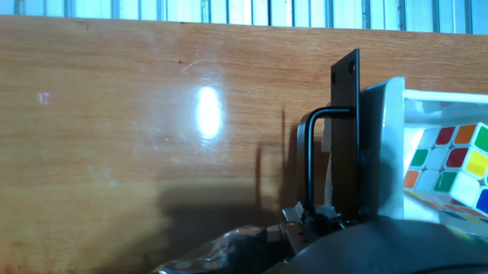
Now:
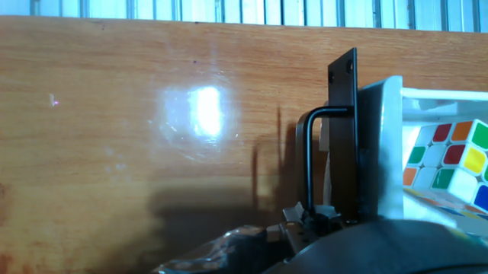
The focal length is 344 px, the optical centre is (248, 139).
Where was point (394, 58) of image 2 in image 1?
[383, 60]
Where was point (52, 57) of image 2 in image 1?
[36, 57]
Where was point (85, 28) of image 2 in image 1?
[69, 28]
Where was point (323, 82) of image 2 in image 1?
[311, 84]
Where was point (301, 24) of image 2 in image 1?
[289, 25]
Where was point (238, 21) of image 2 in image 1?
[224, 22]
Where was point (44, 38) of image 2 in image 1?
[28, 38]
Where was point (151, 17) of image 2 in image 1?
[136, 17]
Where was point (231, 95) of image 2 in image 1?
[216, 96]
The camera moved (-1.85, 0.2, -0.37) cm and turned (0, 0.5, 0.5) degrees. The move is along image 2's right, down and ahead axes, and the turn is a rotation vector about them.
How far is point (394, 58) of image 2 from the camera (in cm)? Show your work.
Same point in image 1: (383, 60)
Lens distortion: small
Without the rotation = (383, 60) rotated by (0, -0.5, -0.5) degrees = (379, 59)
Parallax in x = 379 − 394 = -15 px
Pixels from centre = 379 − 248 = 131 px
Depth = (focal length × move right − pixels from centre × move ahead) / parallax = (344 × (-1.85) − 131 × (-0.37)) / (-15) = (-636.4 − (-48.47)) / (-15) = -587.93 / (-15) = 39.2 cm
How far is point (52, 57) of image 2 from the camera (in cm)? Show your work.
Same point in image 1: (36, 57)
Lens distortion: small
Without the rotation = (36, 57) rotated by (0, -0.5, -0.5) degrees = (31, 58)
Parallax in x = 31 − 52 = -21 px
Pixels from centre = 31 − 248 = -217 px
Depth = (focal length × move right − pixels from centre × move ahead) / parallax = (344 × (-1.85) − (-217) × (-0.37)) / (-21) = (-636.4 − 80.29) / (-21) = -716.69 / (-21) = 34.1 cm
